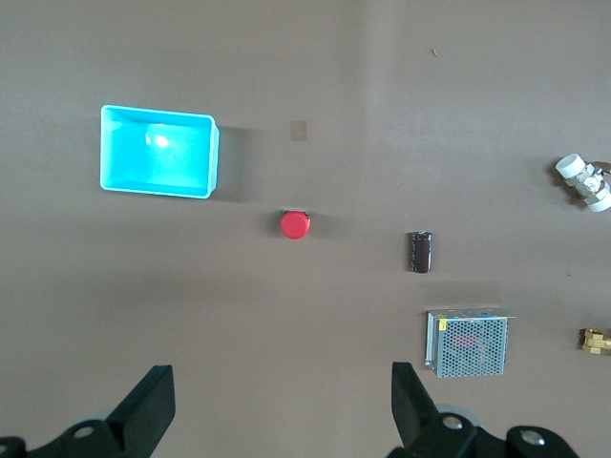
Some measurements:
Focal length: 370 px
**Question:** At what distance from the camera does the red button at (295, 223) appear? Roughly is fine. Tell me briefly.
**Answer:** That's 51 cm.

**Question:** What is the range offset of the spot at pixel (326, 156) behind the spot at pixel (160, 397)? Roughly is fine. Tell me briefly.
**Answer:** Roughly 43 cm farther from the camera.

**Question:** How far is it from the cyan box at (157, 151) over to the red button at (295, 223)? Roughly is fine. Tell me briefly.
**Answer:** It's about 24 cm.

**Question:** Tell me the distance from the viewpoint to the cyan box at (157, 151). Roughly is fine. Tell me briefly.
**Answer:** Looks like 56 cm.

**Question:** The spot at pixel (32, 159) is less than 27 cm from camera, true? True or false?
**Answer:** false

